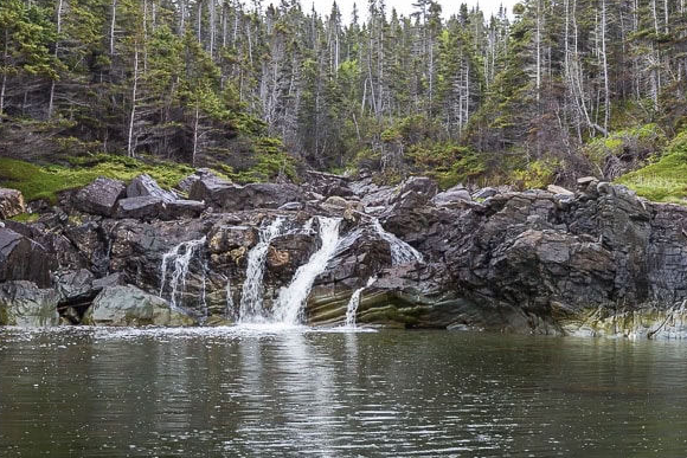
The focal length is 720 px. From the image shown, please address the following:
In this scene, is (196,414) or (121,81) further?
(121,81)

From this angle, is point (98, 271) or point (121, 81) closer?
point (98, 271)

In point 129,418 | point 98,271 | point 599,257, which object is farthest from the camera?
point 98,271

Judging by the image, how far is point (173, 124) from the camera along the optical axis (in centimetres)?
6449

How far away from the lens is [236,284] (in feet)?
125

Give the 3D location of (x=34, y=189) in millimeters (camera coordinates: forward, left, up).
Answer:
(46110, 20013, 2535)

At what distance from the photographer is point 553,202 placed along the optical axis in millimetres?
36715

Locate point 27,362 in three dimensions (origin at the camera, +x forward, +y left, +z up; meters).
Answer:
(19.26, 8.54, -3.62)

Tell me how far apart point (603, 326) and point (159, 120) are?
4968 cm

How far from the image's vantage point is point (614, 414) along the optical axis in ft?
40.8

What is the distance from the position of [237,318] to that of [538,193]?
1745 cm

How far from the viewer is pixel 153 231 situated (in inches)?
1597

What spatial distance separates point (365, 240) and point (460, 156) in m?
42.1

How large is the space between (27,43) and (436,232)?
3547cm

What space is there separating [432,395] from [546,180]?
46468 mm

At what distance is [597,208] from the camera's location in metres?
33.9

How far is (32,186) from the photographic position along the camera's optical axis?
46.6 meters

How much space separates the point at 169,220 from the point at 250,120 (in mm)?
33970

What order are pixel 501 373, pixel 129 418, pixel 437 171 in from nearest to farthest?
pixel 129 418 → pixel 501 373 → pixel 437 171

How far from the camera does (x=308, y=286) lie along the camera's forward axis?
3725 centimetres

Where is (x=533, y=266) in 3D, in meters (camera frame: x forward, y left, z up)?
(32.57, -8.60, -1.71)

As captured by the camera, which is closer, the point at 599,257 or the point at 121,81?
the point at 599,257

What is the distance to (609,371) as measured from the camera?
1860 centimetres
